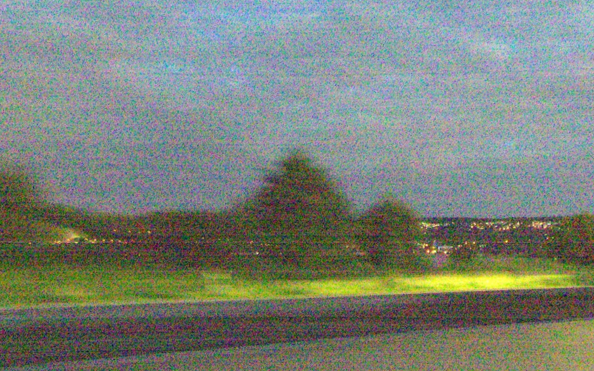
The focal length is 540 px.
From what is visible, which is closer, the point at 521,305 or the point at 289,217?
the point at 521,305

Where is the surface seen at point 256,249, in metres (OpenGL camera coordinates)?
(-2.30, -3.48, -30.43)

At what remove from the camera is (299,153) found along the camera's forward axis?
32982mm

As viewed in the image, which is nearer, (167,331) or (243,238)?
(167,331)

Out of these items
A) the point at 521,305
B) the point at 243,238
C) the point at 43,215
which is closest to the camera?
the point at 521,305

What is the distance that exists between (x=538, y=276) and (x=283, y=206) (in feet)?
61.3

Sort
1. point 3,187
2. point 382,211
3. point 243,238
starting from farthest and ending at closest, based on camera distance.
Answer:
1. point 382,211
2. point 243,238
3. point 3,187

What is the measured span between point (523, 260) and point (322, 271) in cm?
2185

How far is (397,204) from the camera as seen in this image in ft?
120

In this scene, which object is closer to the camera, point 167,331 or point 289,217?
point 167,331

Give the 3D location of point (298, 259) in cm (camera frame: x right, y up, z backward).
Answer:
(9, -414, -3114)

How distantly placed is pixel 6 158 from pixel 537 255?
1695 inches

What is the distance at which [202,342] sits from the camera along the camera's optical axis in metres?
5.31

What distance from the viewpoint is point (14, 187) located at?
80.8ft

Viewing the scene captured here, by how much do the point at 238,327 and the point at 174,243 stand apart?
2306 cm

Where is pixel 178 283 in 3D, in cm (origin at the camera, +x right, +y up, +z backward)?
(-575, -456, -2573)

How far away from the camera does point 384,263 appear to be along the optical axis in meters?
34.6

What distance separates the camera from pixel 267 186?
3347 cm

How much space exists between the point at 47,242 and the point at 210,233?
7886 mm

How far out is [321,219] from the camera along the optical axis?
31.5 meters

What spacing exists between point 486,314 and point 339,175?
2478 cm

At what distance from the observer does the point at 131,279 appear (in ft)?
83.6

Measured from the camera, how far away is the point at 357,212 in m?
34.0
